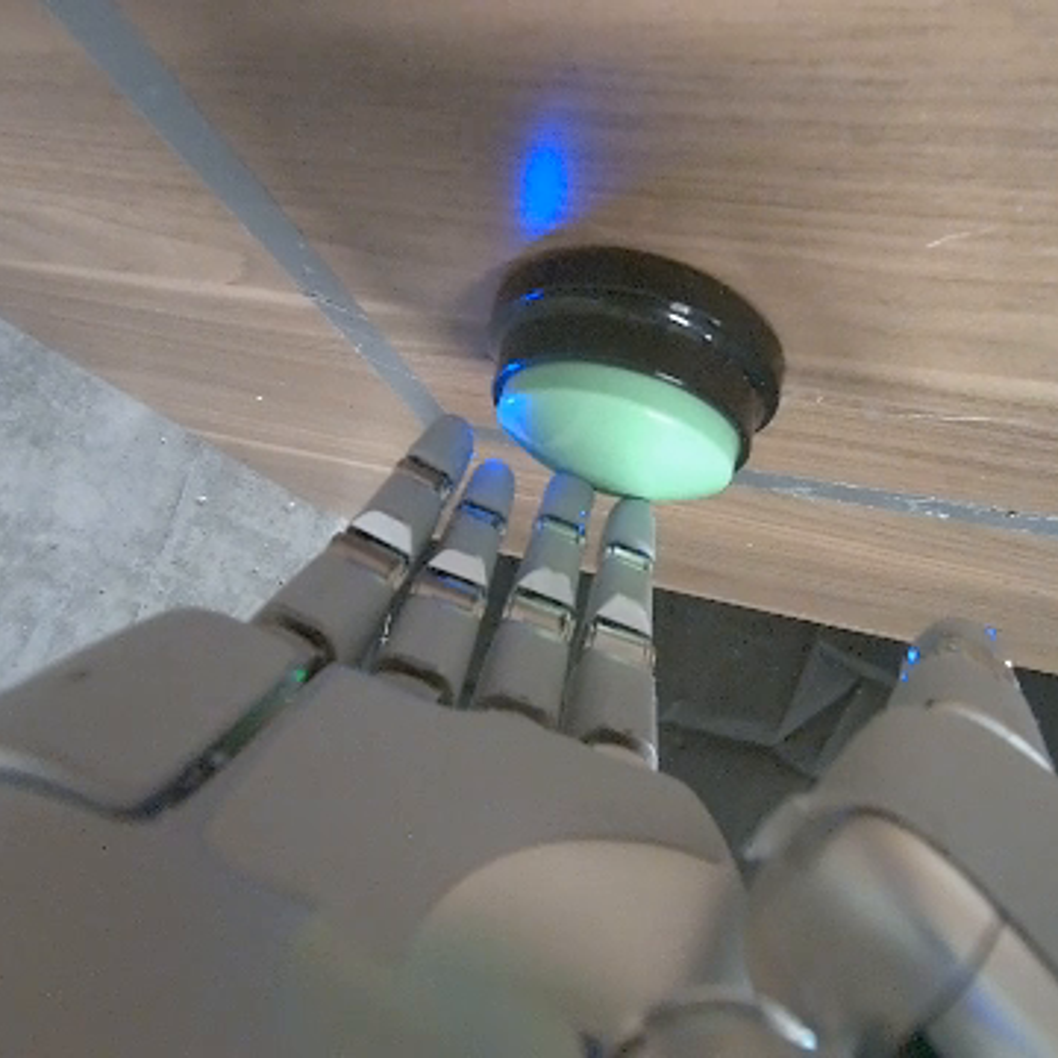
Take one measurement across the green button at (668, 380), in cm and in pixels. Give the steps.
Real size ≈ 7.1 cm
Edge pixels: (495, 346), (777, 402)
Apparent size = √((777 − 495)² + (402 − 346)²) = 288 px
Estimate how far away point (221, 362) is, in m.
0.29
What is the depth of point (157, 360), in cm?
31.4
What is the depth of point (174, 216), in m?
0.19
